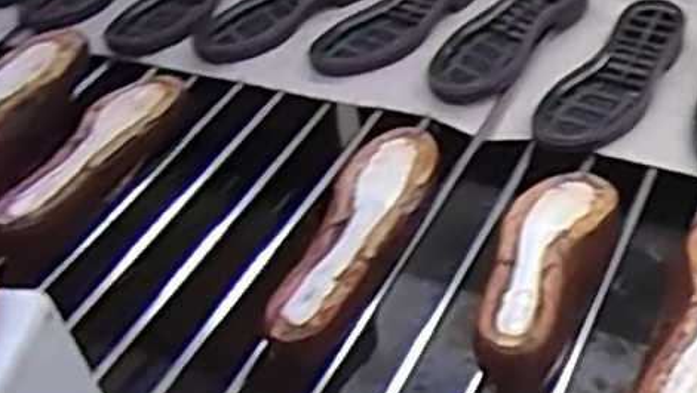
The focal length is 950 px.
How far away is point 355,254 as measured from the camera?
77.9 cm

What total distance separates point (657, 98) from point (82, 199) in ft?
1.896

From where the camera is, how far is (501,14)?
1.078 metres

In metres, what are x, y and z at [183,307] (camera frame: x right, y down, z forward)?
(-0.145, 0.098, 0.859)

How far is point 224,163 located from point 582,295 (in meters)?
0.416

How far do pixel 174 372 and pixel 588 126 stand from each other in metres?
0.462

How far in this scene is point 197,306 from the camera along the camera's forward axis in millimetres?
860

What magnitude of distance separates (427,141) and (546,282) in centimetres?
19.7

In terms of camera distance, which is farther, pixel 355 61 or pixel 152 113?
pixel 355 61

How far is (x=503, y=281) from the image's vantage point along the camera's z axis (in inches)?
28.41

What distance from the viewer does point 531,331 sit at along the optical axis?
2.236ft

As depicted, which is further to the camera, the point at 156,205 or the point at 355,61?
the point at 355,61

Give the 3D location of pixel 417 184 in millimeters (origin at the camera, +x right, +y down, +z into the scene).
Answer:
(60, -10, 816)

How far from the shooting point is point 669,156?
90.3 centimetres

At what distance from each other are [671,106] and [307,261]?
416 millimetres

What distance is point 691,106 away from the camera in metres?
0.936

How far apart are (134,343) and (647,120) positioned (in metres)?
0.533

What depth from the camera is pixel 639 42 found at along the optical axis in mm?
1003

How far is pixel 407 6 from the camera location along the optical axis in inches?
45.16

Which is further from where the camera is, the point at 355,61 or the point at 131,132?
the point at 355,61

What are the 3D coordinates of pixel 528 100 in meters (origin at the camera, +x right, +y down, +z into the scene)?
(0.188, -0.101, 0.981)
